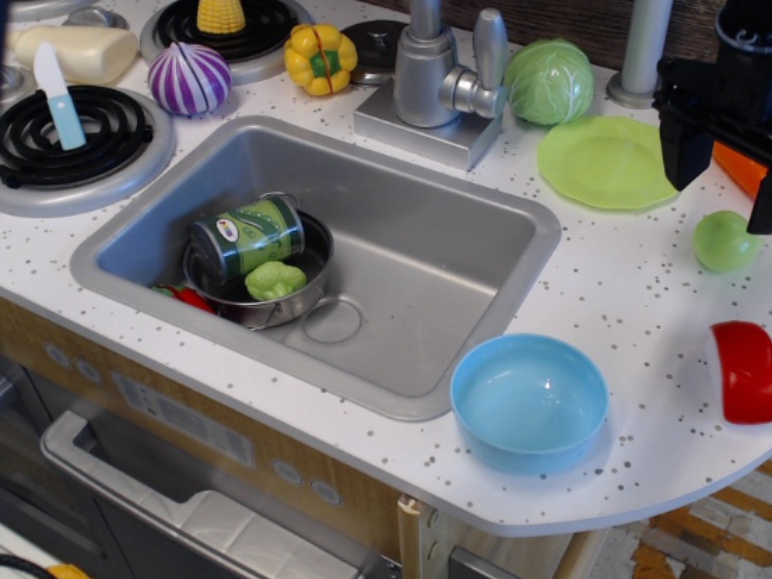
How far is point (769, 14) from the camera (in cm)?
35.1
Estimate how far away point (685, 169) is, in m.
0.458
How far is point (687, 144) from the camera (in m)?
0.442
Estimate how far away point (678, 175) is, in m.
0.456
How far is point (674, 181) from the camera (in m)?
0.460
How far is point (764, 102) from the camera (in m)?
0.383
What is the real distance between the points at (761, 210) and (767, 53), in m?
0.090
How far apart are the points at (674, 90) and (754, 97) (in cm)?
6.3
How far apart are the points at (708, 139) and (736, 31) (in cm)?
9.7
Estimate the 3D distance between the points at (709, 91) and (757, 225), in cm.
7.3
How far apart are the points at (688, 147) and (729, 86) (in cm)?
5.8
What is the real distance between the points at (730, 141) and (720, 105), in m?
0.026
